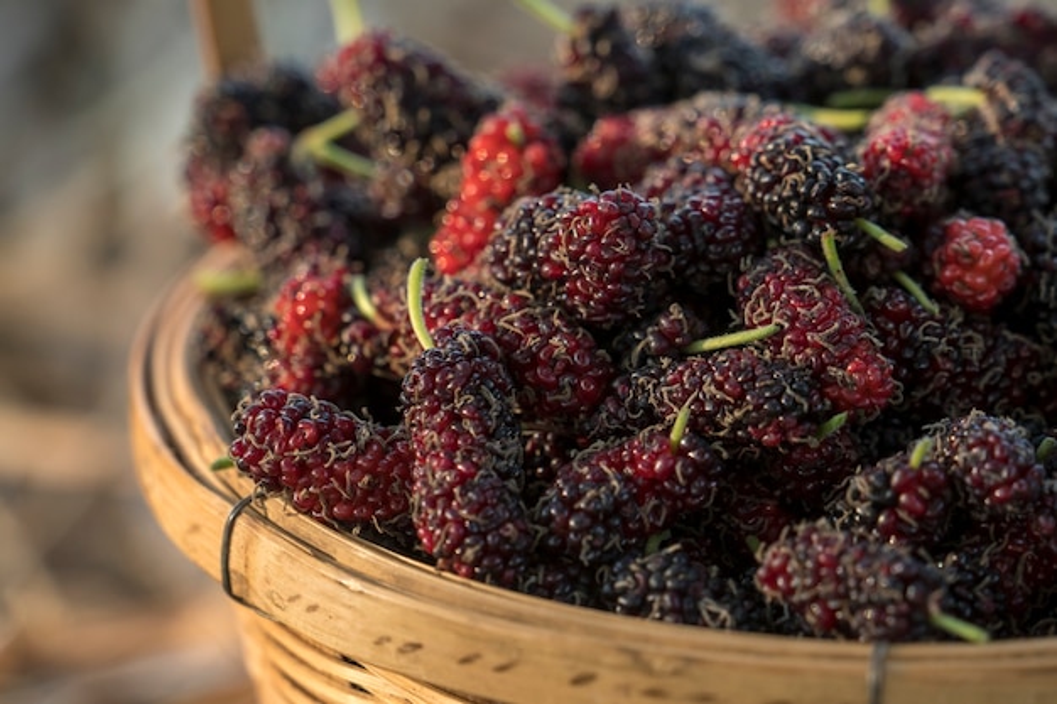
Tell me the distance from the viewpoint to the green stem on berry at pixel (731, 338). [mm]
I'd say 246 millimeters.
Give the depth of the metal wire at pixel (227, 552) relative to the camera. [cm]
26.0 centimeters, roughly.
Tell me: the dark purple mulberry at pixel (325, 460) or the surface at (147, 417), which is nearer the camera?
The dark purple mulberry at pixel (325, 460) is closer to the camera.
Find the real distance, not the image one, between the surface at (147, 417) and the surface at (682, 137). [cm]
Close to 9.9 centimeters.
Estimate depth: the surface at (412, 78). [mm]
Roughly 307 millimeters.
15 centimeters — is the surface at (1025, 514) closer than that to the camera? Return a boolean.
False
